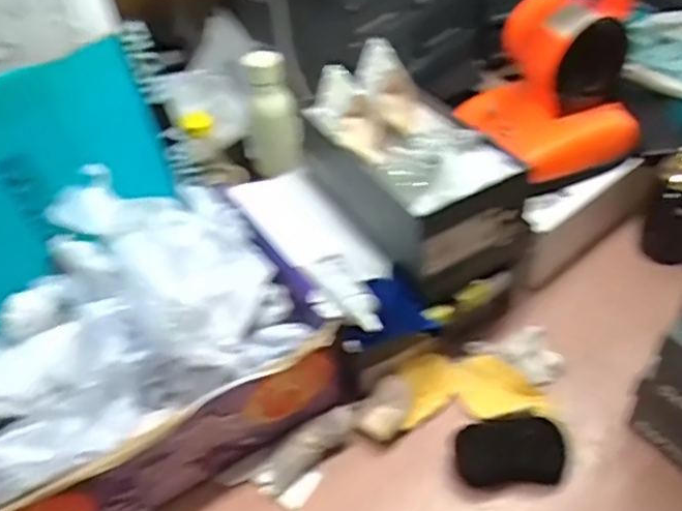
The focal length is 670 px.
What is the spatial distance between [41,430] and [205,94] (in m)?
0.591

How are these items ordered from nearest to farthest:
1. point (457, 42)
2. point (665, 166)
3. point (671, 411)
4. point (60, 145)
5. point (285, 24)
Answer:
1. point (671, 411)
2. point (60, 145)
3. point (665, 166)
4. point (285, 24)
5. point (457, 42)

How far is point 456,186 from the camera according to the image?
2.368 ft

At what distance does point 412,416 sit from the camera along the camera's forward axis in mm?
767

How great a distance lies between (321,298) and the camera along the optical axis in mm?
741

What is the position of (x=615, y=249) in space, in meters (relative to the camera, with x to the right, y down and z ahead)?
(0.385, -0.008, 0.927)

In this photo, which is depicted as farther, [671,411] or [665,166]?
[665,166]

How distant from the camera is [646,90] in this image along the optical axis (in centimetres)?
100.8

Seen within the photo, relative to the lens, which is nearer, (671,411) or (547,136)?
(671,411)

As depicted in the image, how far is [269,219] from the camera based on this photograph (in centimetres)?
91.7

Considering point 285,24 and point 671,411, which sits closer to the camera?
point 671,411

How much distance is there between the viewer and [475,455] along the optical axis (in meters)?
0.722

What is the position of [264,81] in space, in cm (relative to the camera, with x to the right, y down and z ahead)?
(-10.9, -25.0, 97.3)

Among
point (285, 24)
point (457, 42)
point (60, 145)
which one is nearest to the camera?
point (60, 145)

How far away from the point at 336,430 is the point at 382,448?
0.179 feet

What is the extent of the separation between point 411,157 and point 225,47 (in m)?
0.617

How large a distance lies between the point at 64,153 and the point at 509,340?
0.559 meters

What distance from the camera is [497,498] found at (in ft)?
2.303

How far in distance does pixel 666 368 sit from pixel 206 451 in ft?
1.533

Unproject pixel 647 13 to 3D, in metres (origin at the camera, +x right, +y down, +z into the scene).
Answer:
(0.498, -0.393, 1.069)

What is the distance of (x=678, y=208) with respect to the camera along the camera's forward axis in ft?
2.887

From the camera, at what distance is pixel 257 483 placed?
73.8 cm

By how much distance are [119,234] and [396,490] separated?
402 millimetres
